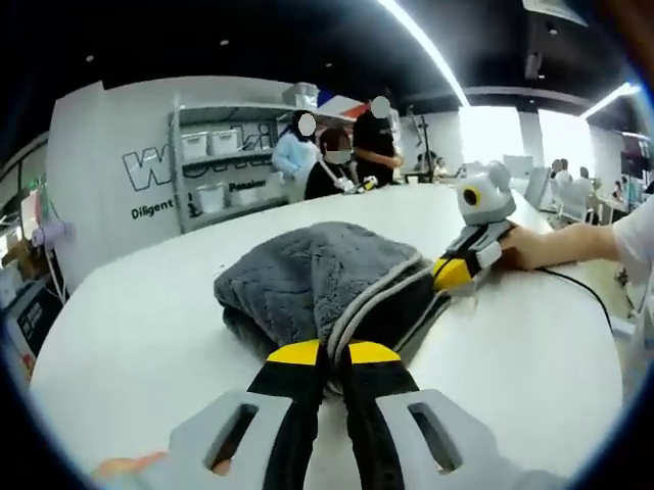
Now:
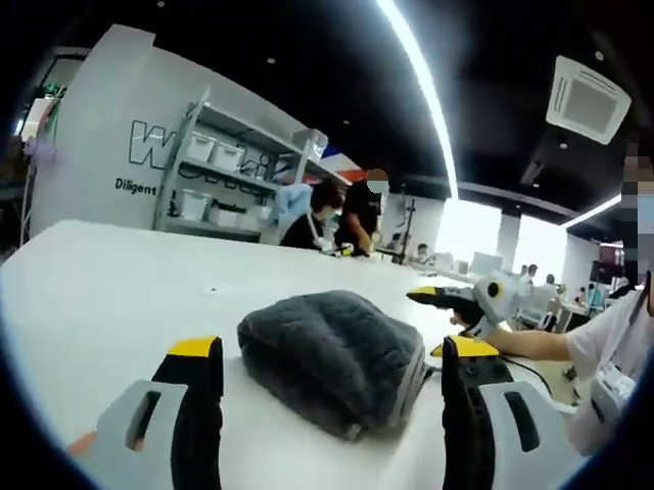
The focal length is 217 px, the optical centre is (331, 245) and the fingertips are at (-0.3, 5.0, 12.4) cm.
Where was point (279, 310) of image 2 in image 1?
[236, 267]
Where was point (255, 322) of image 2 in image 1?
[217, 286]
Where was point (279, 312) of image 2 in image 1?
[233, 269]
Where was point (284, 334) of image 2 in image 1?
[234, 291]
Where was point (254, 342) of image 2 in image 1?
[225, 306]
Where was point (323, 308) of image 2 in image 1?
[277, 253]
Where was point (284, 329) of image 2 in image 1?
[233, 286]
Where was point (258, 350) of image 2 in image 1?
[230, 313]
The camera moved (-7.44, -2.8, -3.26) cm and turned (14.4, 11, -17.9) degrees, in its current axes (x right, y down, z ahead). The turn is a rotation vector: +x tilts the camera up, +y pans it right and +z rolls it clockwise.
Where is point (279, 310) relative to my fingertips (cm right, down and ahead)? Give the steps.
In image 1: (236, 267)
Lens distortion: small
Corrected for the turn = (236, 267) rotated by (-14.4, -11, 17.9) degrees = (164, 287)
Disparity in x = 164 - 279 = -115 px
Pixels from centre = 164 - 331 = -167 px
Depth = (focal length × move right - pixels from centre × move ahead) / disparity = (217 × (-7.44) - (-167) × (-3.26)) / (-115) = (-1614.48 - 544.42) / (-115) = -2158.9 / (-115) = 18.8 cm
Right of the camera ≈ -4.7 cm
Down from the camera ≈ 5.9 cm
From the fingertips = (right, down, depth) - fingertips = (-4.7, 5.9, 18.8) - (-0.3, 5.0, 12.4) = (-4.4, 0.9, 6.4) cm
Between the fingers? no
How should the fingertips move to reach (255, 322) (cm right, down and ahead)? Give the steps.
In image 1: (217, 286)
Lens distortion: too large to triangulate
Depth by eye ≈ 16.5 cm
Right of the camera ≈ -6.3 cm
Down from the camera ≈ 6.4 cm
From the fingertips = (right, down, depth) - fingertips = (-6.3, 6.4, 16.5) - (-0.3, 5.0, 12.4) = (-6.0, 1.4, 4.1) cm
Between the fingers? no
